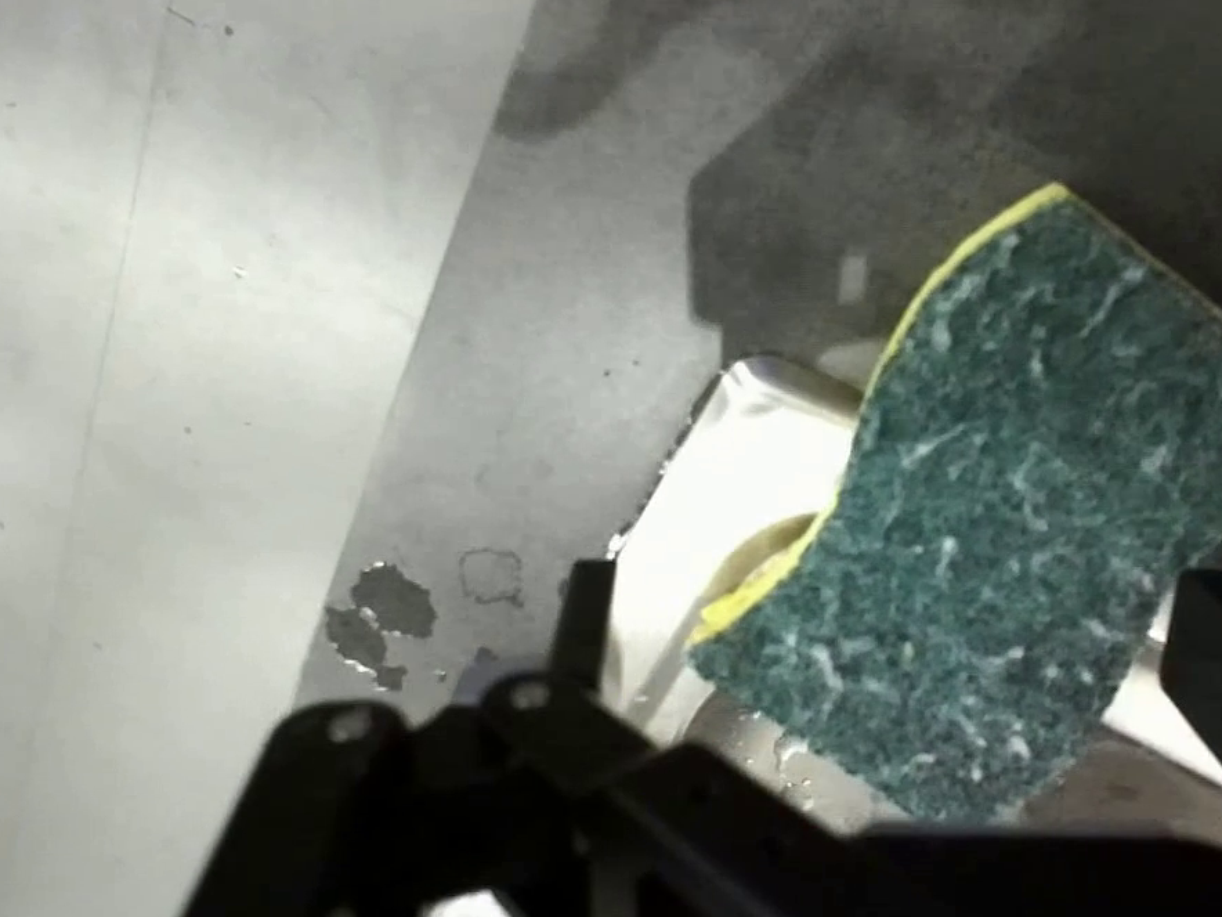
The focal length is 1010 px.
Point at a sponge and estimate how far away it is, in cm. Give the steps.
Position in the image: (1016, 524)
Opposite edges: (841, 767), (1205, 300)
Apparent size = sqrt((1205 - 841)**2 + (767 - 300)**2) = 592 px
Actual size ~ 10.6 cm
Distance = focal length * actual size / apparent size = 1010 * 10.6 / 592 = 18.1 cm
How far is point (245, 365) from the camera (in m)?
1.232
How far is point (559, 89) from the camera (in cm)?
19.4
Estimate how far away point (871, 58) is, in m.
0.184
